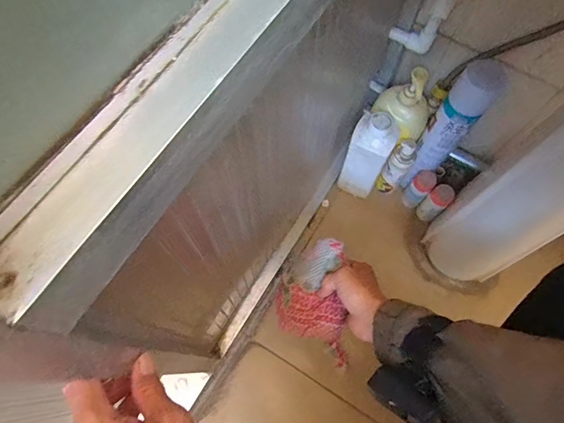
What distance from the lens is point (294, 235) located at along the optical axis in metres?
0.812

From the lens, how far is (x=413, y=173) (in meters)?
0.816

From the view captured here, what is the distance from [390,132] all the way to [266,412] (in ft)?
1.826

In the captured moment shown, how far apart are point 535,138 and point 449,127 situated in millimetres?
213

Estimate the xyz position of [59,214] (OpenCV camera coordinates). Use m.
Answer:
(-0.096, 0.001, 0.169)

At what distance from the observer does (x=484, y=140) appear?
809 mm

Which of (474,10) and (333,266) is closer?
(333,266)

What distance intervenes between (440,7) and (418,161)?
0.882ft

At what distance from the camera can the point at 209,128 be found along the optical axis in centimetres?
21.2

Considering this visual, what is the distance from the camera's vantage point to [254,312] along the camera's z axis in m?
0.769

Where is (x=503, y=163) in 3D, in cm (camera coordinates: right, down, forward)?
(46.1, -10.0, 81.4)

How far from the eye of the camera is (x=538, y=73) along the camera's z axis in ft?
2.120

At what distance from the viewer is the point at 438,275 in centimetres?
80.9

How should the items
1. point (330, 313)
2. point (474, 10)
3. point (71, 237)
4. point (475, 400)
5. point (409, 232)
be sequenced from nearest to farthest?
point (71, 237), point (475, 400), point (330, 313), point (474, 10), point (409, 232)

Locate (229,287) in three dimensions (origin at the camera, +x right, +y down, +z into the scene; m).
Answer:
(-0.086, 0.125, 0.642)

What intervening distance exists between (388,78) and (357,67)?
0.327 feet

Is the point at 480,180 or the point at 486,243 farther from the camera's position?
the point at 480,180

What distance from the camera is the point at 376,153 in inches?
27.74

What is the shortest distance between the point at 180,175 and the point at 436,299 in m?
0.716

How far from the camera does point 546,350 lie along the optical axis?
329 mm

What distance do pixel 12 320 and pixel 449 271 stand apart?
0.787 metres

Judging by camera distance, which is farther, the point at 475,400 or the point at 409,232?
the point at 409,232

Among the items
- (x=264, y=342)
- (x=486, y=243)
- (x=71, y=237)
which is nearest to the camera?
(x=71, y=237)
